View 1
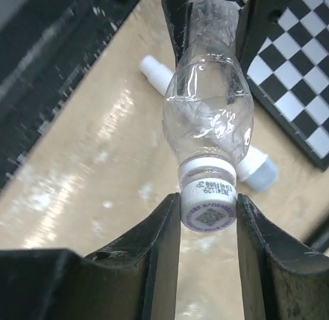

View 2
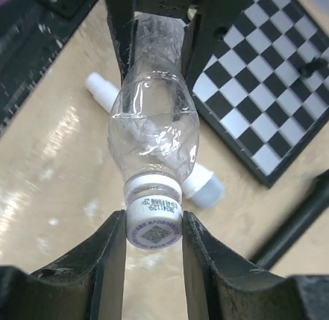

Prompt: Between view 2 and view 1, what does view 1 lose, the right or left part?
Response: right

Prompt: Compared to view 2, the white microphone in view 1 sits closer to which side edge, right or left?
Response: right

